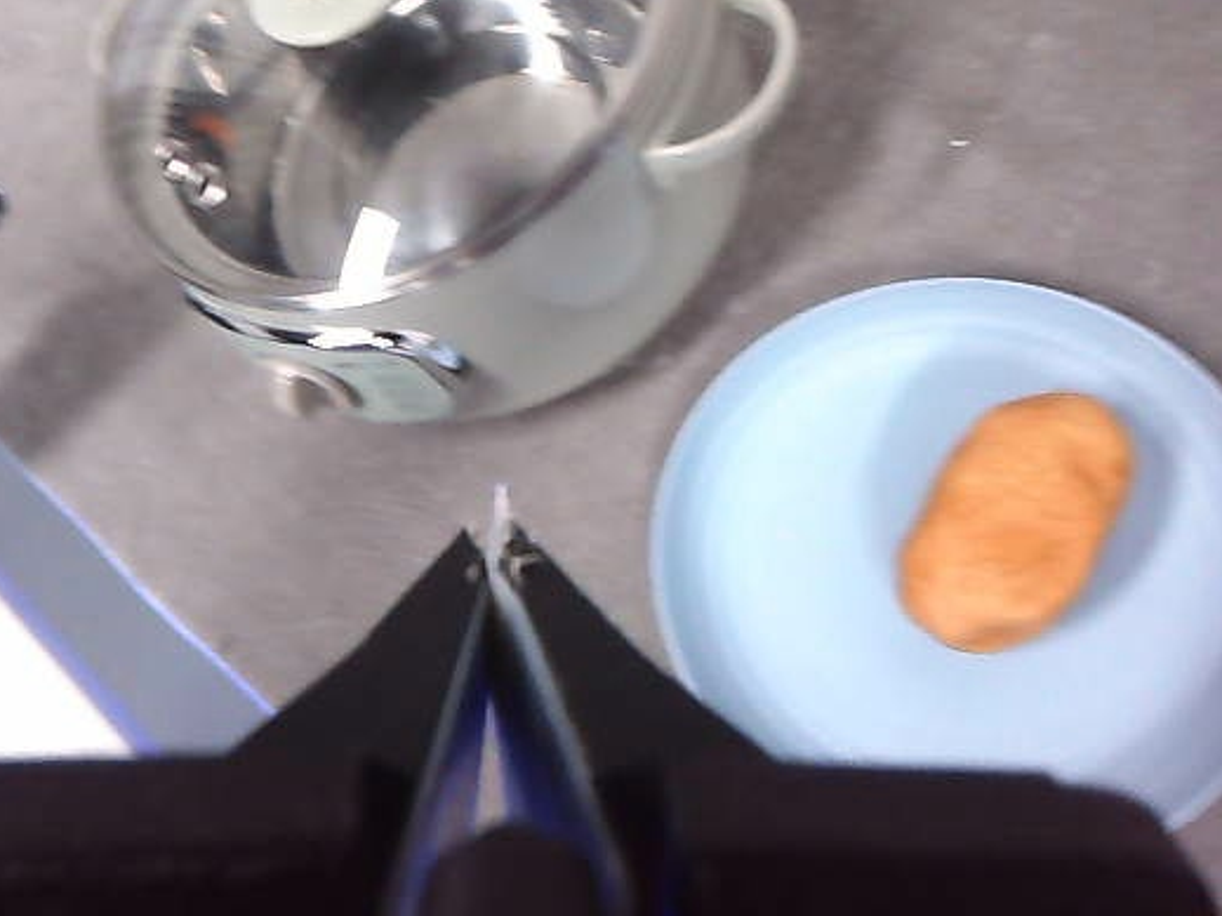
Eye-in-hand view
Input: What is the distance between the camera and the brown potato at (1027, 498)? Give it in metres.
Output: 0.325
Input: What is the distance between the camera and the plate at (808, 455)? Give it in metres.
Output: 0.407
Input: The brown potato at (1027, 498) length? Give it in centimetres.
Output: 8.9
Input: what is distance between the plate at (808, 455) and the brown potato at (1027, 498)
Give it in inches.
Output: 3.6
